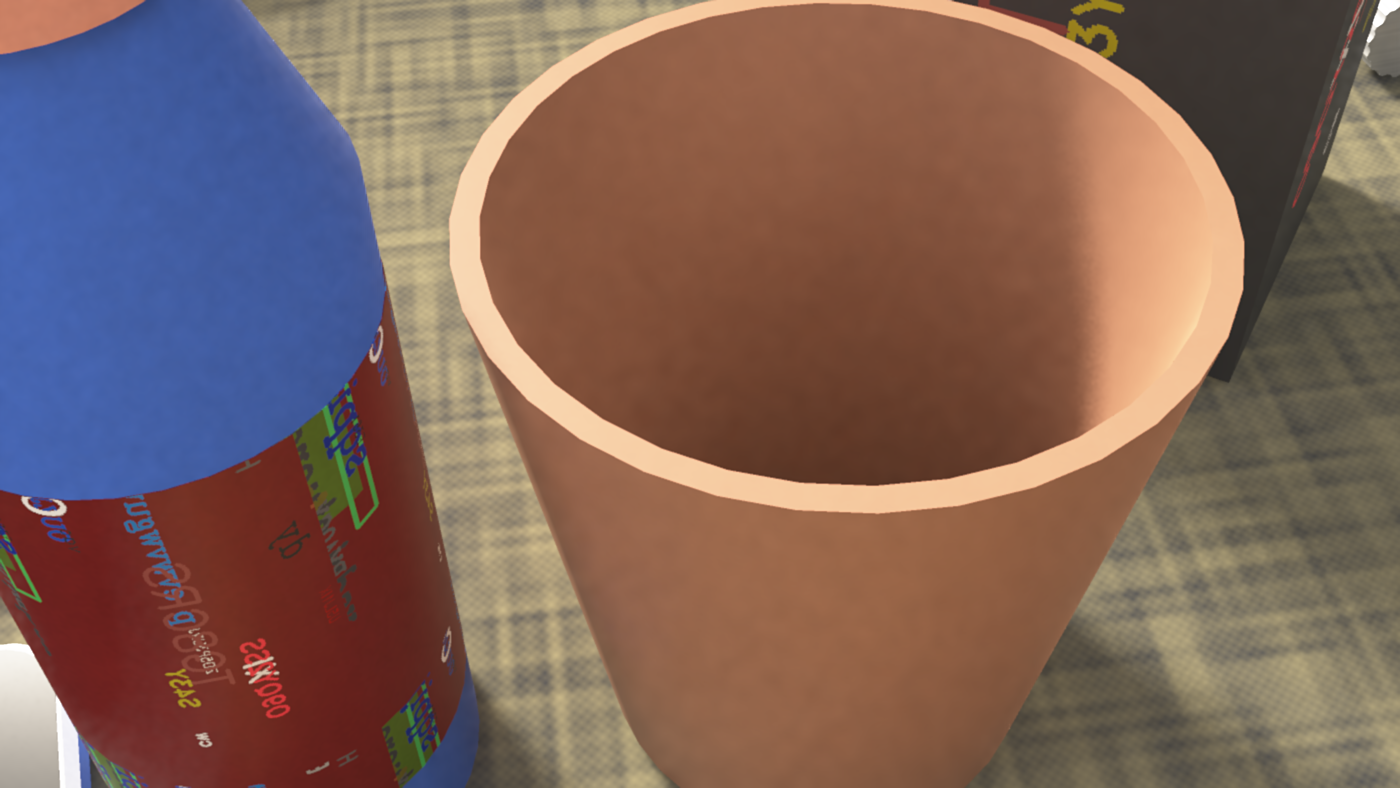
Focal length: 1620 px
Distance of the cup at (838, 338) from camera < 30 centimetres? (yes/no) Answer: yes
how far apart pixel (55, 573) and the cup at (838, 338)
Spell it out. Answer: eleven centimetres
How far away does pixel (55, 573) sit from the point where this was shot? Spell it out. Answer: fifteen centimetres
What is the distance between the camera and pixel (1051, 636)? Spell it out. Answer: eighteen centimetres
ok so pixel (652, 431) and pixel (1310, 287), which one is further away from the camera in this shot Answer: pixel (1310, 287)
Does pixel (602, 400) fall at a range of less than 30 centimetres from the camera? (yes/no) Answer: yes
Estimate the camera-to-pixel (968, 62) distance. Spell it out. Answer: nineteen centimetres
